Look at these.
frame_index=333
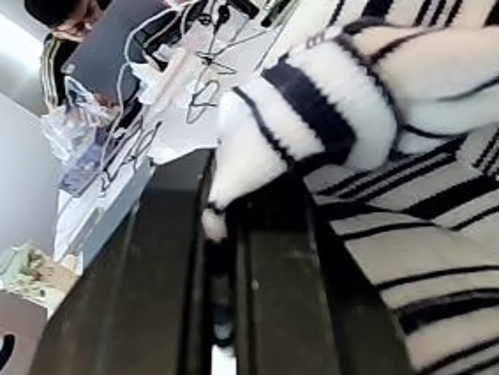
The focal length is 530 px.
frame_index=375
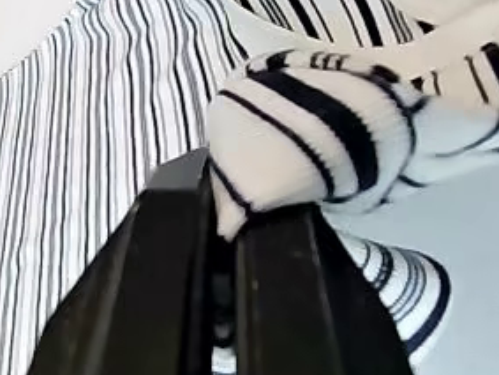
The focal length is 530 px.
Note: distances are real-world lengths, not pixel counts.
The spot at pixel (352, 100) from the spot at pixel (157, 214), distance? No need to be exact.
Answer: The distance of the spot at pixel (352, 100) from the spot at pixel (157, 214) is about 31 mm.
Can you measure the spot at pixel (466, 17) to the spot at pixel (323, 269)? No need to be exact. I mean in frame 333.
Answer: The straight-line distance between the spot at pixel (466, 17) and the spot at pixel (323, 269) is 55 mm.
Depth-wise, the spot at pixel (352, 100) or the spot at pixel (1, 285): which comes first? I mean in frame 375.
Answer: Between the spot at pixel (352, 100) and the spot at pixel (1, 285), the one more in the foreground is the spot at pixel (352, 100).
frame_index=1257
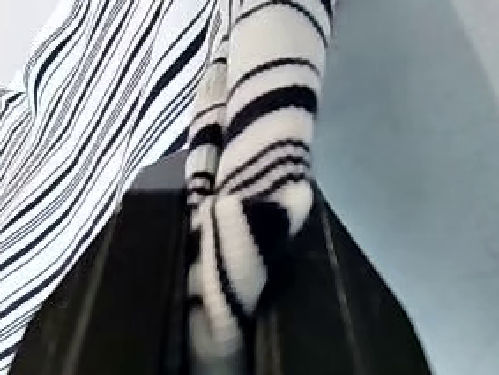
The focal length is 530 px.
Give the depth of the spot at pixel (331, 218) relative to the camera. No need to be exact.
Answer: From the viewpoint of this photo, the spot at pixel (331, 218) is 71 mm away.
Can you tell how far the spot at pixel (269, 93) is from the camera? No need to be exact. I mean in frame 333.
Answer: The range from the camera to the spot at pixel (269, 93) is 71 mm.
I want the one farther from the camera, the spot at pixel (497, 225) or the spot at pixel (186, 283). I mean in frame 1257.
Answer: Between the spot at pixel (497, 225) and the spot at pixel (186, 283), the object deeper in the scene is the spot at pixel (497, 225).
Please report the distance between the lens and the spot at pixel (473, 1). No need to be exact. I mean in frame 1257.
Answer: The depth of the spot at pixel (473, 1) is 86 mm.
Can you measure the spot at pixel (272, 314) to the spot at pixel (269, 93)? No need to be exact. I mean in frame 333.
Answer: The spot at pixel (269, 93) lies at a distance from the spot at pixel (272, 314) of about 29 mm.
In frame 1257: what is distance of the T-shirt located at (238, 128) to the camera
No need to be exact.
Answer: Measured from the camera, the T-shirt located at (238, 128) is 67 mm away.
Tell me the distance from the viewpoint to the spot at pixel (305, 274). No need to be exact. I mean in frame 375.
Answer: Along the camera's viewing axis, the spot at pixel (305, 274) is 64 mm out.
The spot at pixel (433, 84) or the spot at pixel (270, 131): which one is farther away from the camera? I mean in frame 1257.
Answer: Ranking the spot at pixel (433, 84) and the spot at pixel (270, 131) by depth, the farther comes out as the spot at pixel (433, 84).
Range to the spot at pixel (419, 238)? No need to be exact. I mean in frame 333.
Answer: The estimated depth of the spot at pixel (419, 238) from the camera is 99 mm.
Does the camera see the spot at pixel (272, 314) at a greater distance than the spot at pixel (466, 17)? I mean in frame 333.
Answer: no
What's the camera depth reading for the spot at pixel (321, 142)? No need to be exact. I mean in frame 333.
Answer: The depth at the spot at pixel (321, 142) is 67 mm.
